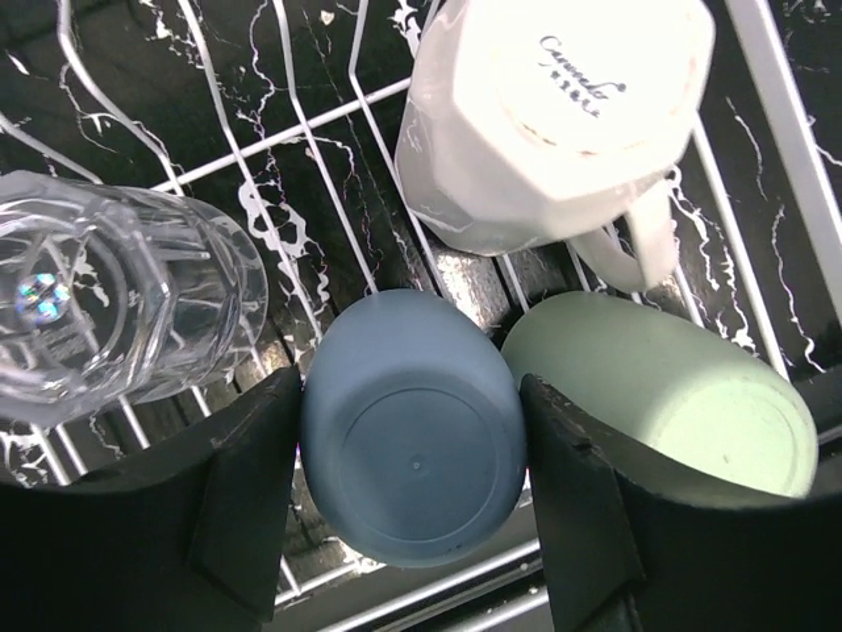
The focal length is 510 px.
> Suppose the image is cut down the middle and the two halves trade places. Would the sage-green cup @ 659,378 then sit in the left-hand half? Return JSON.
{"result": "yes"}
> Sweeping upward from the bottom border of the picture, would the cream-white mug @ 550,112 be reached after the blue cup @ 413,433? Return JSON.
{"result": "yes"}
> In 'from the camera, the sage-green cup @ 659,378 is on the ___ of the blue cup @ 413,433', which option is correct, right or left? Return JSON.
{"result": "right"}
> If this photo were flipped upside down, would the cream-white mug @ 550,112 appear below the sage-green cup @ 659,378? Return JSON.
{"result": "yes"}
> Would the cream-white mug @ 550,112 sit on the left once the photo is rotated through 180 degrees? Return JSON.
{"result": "yes"}
